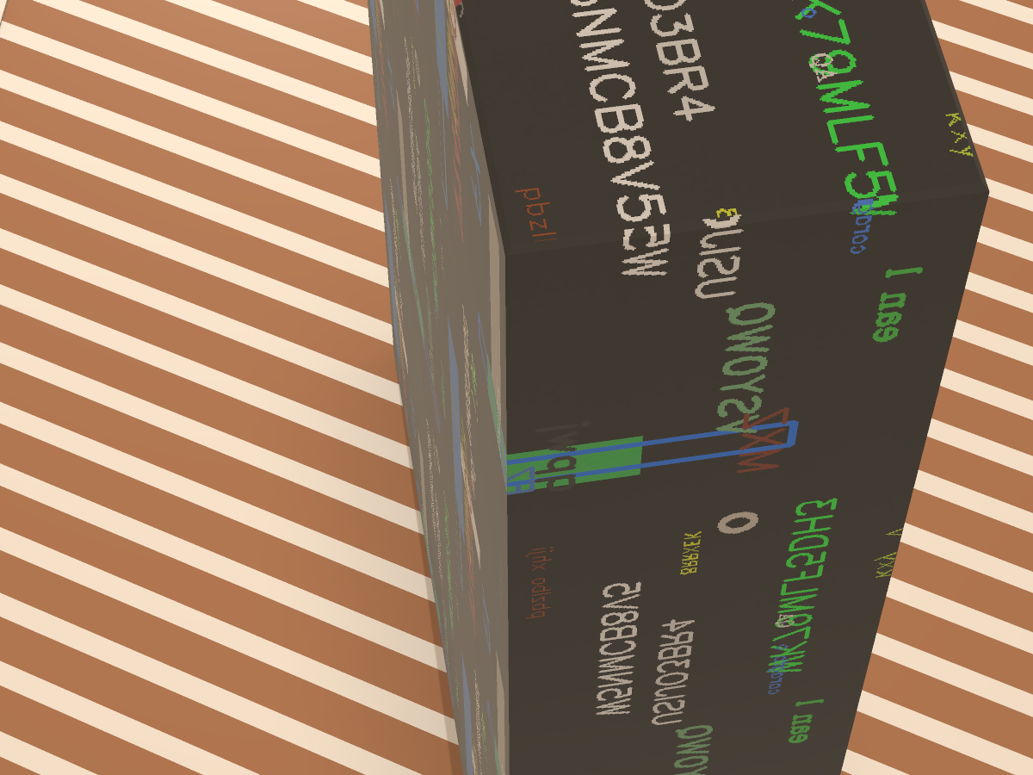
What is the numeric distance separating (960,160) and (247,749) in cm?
30.9

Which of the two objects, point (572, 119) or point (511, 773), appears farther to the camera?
point (511, 773)

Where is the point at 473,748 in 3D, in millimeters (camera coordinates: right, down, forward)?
(-8, 71, 488)

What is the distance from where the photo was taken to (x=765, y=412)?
313 millimetres

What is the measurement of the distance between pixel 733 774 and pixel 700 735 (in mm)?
18

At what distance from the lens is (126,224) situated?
63.2 cm

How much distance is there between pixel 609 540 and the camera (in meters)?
0.33

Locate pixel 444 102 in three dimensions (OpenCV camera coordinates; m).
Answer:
(-0.010, -0.038, 0.335)

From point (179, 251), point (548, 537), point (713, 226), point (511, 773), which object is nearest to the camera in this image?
point (713, 226)

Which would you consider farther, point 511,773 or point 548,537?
point 511,773

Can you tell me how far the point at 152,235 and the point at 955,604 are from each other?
0.720 feet

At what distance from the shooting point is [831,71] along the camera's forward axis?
0.29 meters

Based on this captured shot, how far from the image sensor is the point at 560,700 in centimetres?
37.2

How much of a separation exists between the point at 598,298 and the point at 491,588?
0.10m

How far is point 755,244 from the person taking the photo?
283 millimetres

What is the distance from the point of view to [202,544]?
0.58 metres

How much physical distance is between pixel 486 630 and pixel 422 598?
0.17 m

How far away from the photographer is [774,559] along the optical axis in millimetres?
346

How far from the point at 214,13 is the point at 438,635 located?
0.20m

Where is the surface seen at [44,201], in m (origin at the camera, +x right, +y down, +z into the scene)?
(-0.120, -0.048, 0.636)

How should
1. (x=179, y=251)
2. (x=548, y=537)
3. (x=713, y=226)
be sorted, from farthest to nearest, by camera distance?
(x=179, y=251) > (x=548, y=537) > (x=713, y=226)

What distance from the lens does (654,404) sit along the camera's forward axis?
30.8 centimetres

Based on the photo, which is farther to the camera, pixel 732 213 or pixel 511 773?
pixel 511 773
